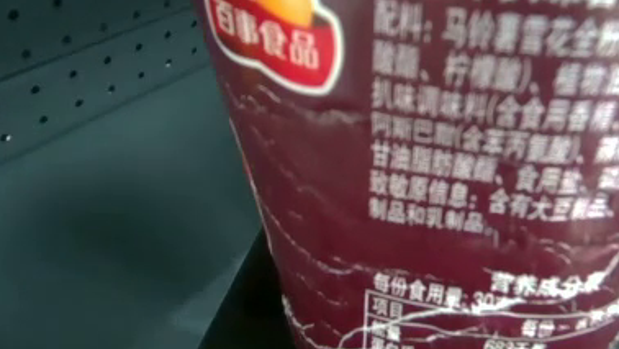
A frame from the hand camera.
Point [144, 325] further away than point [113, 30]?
no

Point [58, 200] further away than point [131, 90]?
no

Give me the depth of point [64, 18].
33.6 cm

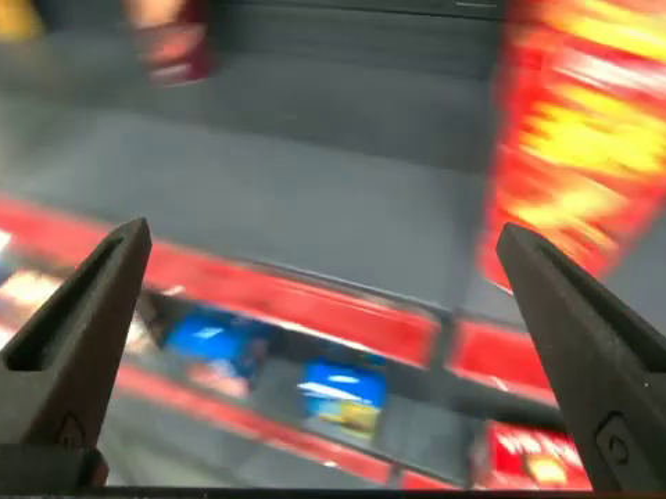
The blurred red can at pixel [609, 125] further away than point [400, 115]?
no

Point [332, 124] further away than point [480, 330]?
yes

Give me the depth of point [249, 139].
43.1 cm

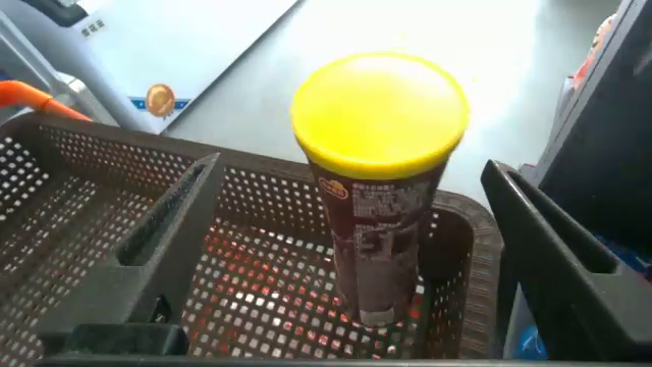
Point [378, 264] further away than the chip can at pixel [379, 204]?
yes

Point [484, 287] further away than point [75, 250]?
no

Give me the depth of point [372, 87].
15.5 cm

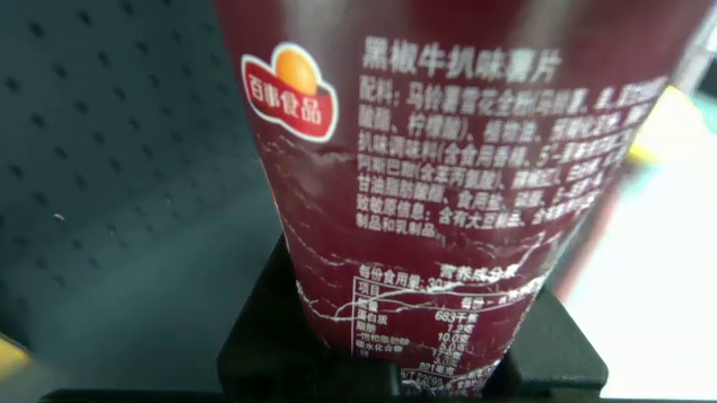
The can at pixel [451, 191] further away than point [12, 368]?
no

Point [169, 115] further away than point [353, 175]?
yes

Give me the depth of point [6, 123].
21.1 cm

